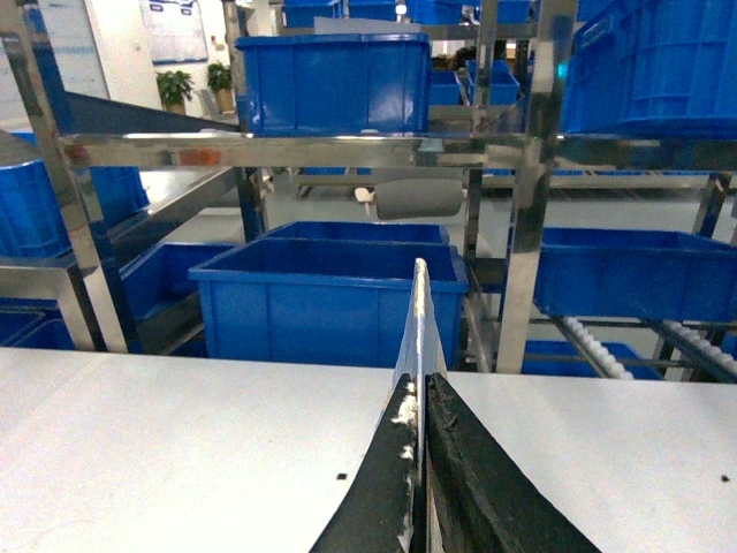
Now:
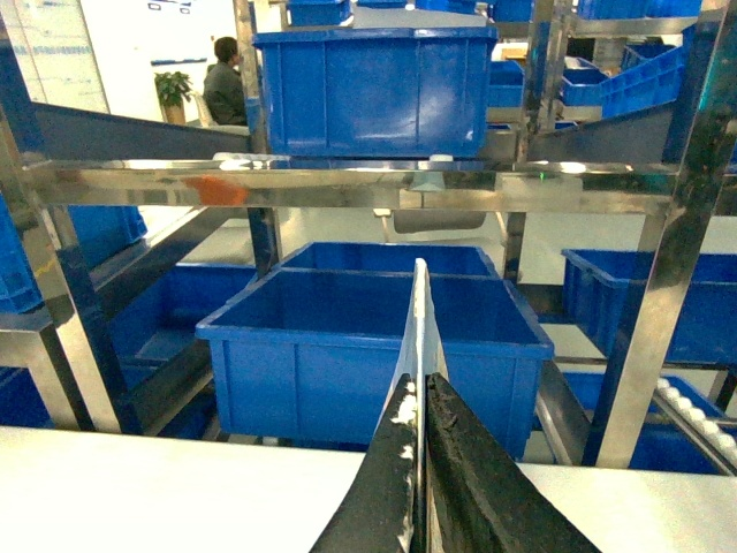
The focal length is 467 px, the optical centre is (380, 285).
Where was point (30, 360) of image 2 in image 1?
[58, 292]
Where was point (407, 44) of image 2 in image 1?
[357, 46]
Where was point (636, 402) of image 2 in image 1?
[519, 318]
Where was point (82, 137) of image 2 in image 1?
[99, 120]
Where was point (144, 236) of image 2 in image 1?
[147, 207]
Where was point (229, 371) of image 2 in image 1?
[215, 307]
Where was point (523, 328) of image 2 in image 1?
[452, 275]
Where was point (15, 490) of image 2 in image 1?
[50, 387]
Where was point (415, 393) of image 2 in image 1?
on the gripper
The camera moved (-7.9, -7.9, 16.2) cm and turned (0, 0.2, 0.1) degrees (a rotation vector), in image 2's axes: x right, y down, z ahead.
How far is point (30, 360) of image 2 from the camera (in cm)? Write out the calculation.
In image 1: (58, 292)
Lens distortion: small
With the camera's turn undone = (58, 292) rotated by (0, -0.2, -0.1) degrees = (56, 293)
Parallax in y = 293 - 360 = -67 px
Pixels from centre = 293 - 285 = 8 px
Depth = (focal length * move down - pixels from centre * move ahead) / parallax = (467 * (-7.9) - 8 * 16.2) / (-67) = (-3689.3 - 129.6) / (-67) = -3818.9 / (-67) = 57.0 cm
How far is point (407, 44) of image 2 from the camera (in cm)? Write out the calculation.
In image 1: (357, 46)
Lens distortion: small
With the camera's turn undone = (357, 46) rotated by (0, -0.2, -0.1) degrees = (355, 46)
Parallax in x = 355 - 407 = -52 px
Pixels from centre = 355 - 380 = -25 px
Depth = (focal length * move right - pixels from centre * move ahead) / parallax = (467 * (-7.9) - (-25) * 16.2) / (-52) = (-3689.3 - (-405)) / (-52) = -3284.3 / (-52) = 63.2 cm
